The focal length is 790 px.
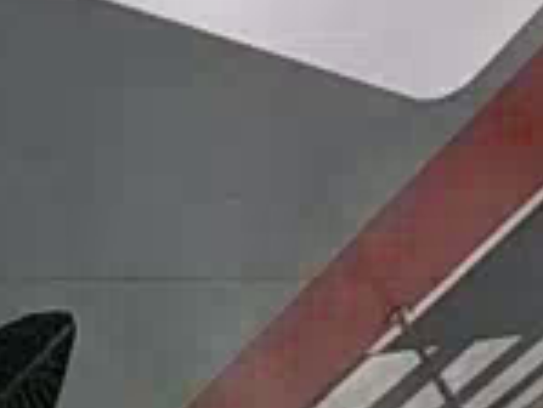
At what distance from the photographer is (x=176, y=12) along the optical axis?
1.250 feet

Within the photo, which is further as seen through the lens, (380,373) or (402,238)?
(380,373)

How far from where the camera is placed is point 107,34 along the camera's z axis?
146.1 centimetres

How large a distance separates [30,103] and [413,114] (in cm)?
104.6

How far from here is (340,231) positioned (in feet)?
8.24

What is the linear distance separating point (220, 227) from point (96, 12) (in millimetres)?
883

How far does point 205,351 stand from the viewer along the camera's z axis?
276.4 centimetres

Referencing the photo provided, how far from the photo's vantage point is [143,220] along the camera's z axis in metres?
1.99

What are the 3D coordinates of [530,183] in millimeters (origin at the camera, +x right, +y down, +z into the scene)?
(999, -74, 2960)

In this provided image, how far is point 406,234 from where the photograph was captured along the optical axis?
9.158 ft

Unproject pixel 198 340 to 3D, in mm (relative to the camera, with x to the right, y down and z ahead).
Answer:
(-223, 435, 2690)

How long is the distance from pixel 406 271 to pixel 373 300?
178 mm

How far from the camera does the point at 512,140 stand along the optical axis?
2.57 meters

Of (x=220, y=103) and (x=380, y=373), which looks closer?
(x=220, y=103)

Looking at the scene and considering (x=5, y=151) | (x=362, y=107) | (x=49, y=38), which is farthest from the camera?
(x=362, y=107)

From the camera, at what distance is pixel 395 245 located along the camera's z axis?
2.82m

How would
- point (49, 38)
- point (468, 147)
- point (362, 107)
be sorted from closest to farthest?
point (49, 38)
point (362, 107)
point (468, 147)

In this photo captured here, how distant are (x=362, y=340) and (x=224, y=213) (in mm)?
1503

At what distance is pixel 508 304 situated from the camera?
160.19 inches

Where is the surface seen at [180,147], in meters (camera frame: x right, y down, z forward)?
(-0.198, -0.130, 1.823)

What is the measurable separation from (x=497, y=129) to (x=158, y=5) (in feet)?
7.31

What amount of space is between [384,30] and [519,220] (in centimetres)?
292.9
